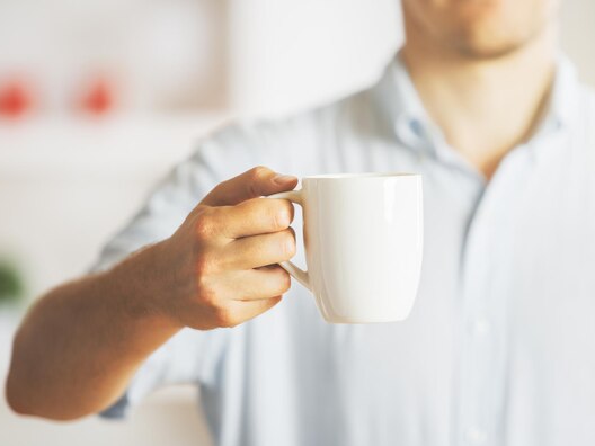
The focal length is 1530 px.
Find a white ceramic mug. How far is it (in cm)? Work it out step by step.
Position in the image: (361, 244)
Opposite edges: (355, 175), (366, 322)
Span in pixels = √((366 - 355)² + (322 - 175)²) = 147 px
Actual span ≈ 10.3 cm
Depth = focal length × actual span / span in pixels = 1530 × 10.3 / 147 = 107.2 cm
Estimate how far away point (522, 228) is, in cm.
138.0
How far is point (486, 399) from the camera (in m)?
1.336
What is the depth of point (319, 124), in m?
1.478
